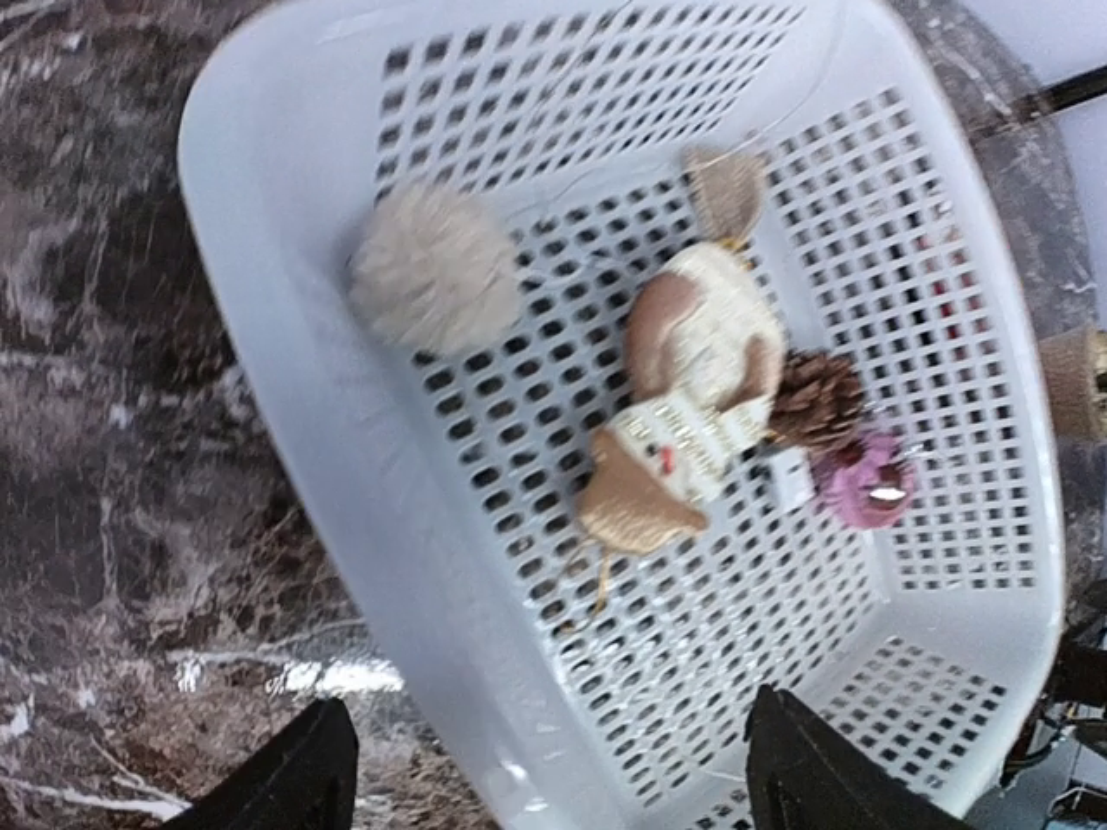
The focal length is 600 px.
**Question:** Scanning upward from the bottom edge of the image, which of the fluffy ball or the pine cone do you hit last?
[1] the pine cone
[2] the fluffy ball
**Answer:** [2] the fluffy ball

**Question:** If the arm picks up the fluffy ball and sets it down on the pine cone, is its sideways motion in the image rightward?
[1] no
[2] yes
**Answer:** [2] yes

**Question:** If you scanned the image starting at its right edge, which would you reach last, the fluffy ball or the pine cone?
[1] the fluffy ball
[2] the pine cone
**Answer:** [1] the fluffy ball

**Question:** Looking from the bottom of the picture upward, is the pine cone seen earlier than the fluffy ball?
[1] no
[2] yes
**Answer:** [2] yes

